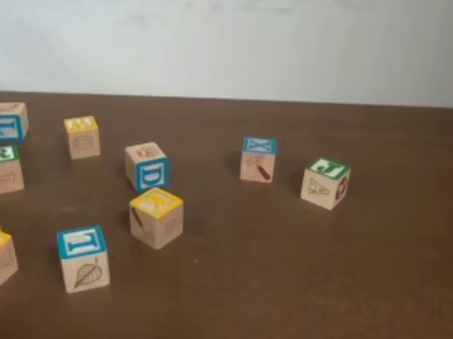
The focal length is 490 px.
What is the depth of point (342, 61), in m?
0.594
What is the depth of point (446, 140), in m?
0.537
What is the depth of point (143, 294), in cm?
33.3
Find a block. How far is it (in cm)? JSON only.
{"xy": [83, 246], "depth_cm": 32.7}
